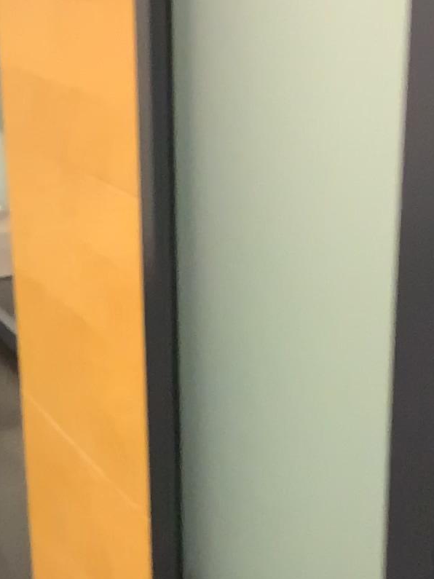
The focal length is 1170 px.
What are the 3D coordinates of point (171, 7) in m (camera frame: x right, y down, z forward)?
(-0.06, -0.35, 1.47)

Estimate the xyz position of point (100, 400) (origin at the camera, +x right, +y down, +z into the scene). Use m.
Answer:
(-0.19, 0.18, 1.87)

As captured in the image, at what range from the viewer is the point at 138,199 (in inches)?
62.5

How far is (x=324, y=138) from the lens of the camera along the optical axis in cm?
122

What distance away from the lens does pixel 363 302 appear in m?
1.19

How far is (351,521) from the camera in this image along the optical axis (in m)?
1.27

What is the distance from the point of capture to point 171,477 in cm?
166

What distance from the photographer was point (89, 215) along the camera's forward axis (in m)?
1.79

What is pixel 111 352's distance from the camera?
1814mm

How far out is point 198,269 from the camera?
1525 mm

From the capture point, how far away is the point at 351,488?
1255 millimetres

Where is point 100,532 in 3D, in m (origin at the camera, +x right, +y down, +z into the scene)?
(-0.20, 0.41, 1.96)
